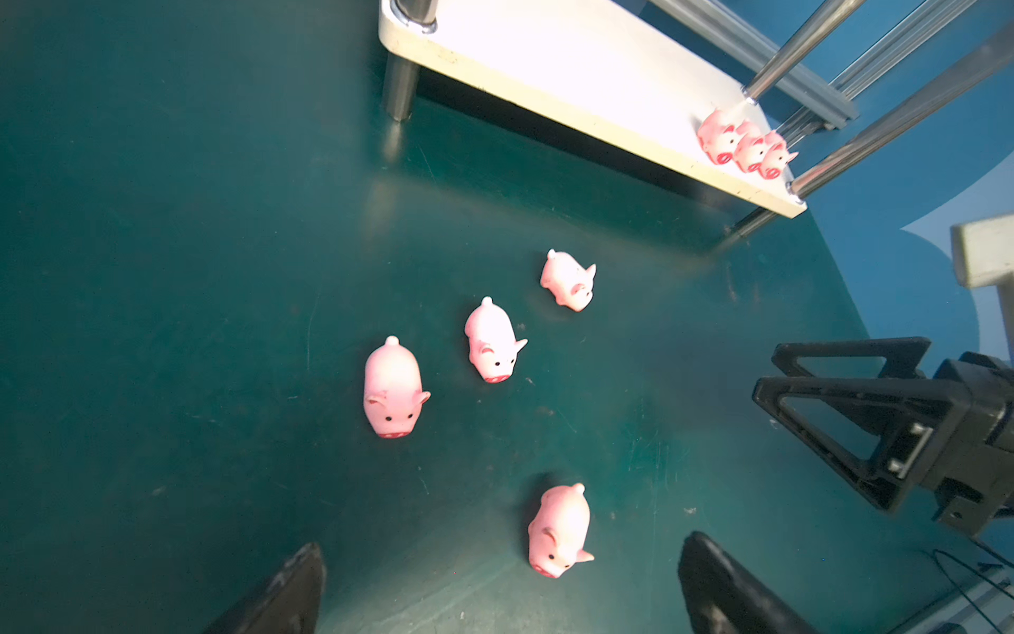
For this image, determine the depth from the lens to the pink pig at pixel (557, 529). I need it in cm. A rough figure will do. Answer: 20 centimetres
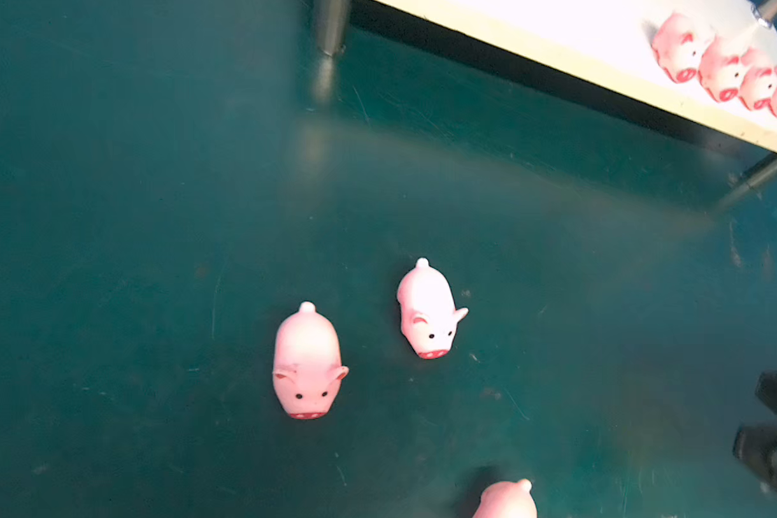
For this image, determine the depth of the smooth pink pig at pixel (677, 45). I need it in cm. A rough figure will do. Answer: 32 centimetres
